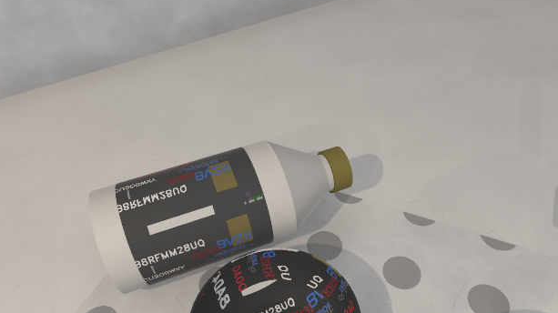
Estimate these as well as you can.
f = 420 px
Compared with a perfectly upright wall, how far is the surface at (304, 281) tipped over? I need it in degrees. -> 38 deg.
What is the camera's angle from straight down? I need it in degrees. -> 46 deg.
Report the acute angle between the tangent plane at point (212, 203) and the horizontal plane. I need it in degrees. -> 35 deg.
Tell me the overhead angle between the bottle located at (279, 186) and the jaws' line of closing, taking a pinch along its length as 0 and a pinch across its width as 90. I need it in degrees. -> 21 deg.
